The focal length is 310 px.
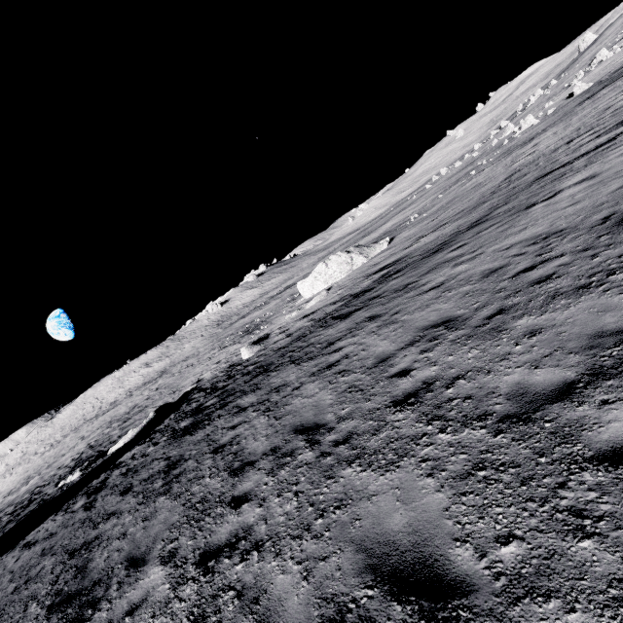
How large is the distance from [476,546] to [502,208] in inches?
612

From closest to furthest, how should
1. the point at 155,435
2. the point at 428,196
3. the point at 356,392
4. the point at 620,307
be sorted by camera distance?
the point at 620,307
the point at 356,392
the point at 155,435
the point at 428,196

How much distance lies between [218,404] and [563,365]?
12536 mm

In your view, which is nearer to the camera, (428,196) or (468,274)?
(468,274)

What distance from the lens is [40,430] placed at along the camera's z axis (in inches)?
2963

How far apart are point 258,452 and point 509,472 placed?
17.7 ft

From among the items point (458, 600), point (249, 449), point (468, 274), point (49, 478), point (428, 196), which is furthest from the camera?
point (428, 196)

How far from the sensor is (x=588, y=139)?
50.4ft

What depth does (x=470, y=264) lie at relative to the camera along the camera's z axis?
10.5 metres

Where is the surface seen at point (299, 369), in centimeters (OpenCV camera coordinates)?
(-44, 210, 1132)

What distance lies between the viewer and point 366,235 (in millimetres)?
54219

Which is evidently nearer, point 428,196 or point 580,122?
point 580,122

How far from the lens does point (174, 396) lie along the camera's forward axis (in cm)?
2620

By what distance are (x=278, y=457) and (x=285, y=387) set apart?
385 cm

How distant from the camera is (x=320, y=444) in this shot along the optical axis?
6062 millimetres

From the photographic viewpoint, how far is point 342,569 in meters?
3.47

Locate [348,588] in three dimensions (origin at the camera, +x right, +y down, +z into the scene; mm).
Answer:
(380, 2886, 3246)

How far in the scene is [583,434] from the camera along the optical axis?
3.28 meters

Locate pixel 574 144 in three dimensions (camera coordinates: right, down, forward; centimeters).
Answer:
(1375, -872, 1627)

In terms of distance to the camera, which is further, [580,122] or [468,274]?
[580,122]

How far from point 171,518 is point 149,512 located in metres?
1.40

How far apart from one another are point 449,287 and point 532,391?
6041 mm

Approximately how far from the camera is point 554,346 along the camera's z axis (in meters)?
4.68
